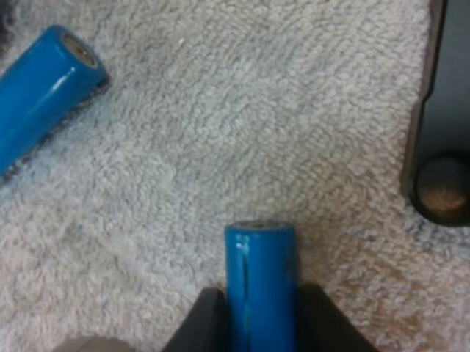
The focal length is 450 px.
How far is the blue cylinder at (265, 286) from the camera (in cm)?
9.1
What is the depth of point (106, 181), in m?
0.130
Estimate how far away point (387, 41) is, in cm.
10.8
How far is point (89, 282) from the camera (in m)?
0.134
